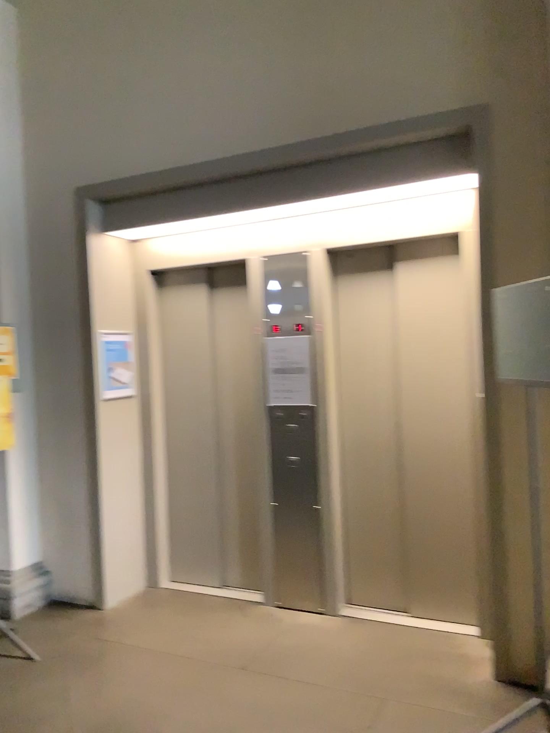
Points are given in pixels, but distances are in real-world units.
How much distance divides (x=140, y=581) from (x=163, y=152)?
2.83 m

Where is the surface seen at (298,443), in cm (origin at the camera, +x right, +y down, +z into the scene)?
(15, 52, 372)

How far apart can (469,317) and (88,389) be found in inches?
94.1

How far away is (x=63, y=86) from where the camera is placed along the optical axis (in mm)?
3961

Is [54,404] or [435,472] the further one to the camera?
[54,404]

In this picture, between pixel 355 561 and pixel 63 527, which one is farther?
pixel 63 527

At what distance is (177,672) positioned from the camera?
3.01 m

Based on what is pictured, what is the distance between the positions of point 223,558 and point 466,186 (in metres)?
2.82

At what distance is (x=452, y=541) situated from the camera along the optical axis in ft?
11.4

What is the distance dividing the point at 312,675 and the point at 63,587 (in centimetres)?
192

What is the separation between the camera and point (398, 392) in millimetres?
3615

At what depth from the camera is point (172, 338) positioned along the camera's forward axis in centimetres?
428

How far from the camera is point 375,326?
3676mm

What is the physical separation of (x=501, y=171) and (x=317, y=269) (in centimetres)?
121

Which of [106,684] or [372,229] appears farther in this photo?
[372,229]

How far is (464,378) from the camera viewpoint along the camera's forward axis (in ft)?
11.2

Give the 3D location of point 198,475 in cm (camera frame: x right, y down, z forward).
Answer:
(-52, 80, 420)

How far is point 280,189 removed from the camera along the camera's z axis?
3.44m

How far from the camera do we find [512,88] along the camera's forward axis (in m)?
2.78

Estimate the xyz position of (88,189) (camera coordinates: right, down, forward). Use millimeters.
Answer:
(-1177, -1079, 3883)

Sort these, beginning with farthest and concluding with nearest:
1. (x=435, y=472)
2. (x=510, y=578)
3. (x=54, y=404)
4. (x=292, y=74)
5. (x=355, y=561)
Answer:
(x=54, y=404)
(x=355, y=561)
(x=435, y=472)
(x=292, y=74)
(x=510, y=578)

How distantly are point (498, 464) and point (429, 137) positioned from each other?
1610mm

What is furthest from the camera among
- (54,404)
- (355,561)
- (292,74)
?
(54,404)
